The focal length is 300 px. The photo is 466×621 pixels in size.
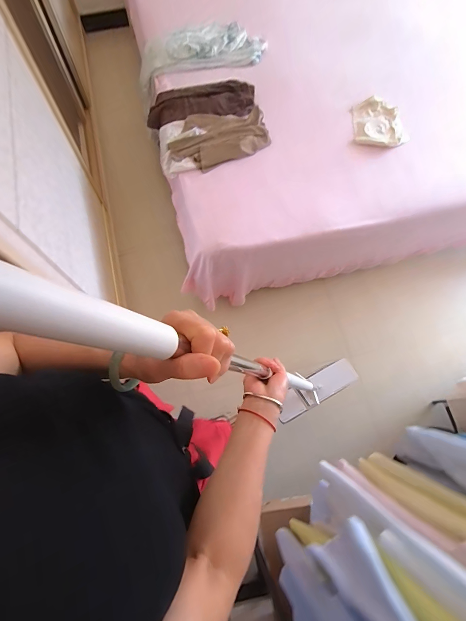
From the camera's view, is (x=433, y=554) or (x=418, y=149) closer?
(x=433, y=554)

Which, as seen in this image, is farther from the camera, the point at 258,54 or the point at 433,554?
the point at 258,54

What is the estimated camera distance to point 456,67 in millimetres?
1564

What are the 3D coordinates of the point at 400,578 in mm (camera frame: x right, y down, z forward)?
(228, 369, 400)

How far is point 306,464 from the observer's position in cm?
119.3

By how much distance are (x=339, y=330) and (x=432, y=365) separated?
0.491 m

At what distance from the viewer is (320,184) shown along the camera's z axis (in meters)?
1.211

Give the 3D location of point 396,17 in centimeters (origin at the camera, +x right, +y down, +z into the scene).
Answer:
(76.2, -137.6, 158.8)

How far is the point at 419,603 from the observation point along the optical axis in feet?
1.212

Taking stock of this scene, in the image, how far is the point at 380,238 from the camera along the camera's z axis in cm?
130.0

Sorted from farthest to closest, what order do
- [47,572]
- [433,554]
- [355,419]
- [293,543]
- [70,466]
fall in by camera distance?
1. [355,419]
2. [293,543]
3. [433,554]
4. [70,466]
5. [47,572]

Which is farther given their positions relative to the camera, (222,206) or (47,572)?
(222,206)

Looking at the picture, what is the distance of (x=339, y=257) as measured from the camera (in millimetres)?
1390

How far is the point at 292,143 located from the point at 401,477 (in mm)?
1211

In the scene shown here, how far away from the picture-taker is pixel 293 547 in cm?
70.2

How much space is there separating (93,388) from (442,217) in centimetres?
136.5

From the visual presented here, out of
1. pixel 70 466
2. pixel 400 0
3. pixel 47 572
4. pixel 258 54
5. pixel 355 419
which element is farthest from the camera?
pixel 400 0

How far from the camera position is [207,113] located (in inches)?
50.86

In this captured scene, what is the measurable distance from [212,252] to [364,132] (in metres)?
0.807

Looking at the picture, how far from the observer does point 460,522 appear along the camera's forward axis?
1.719 ft

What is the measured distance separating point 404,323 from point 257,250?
920mm

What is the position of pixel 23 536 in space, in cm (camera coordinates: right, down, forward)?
(-22.2, 24.0, 27.9)

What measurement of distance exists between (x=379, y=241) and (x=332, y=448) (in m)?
0.876
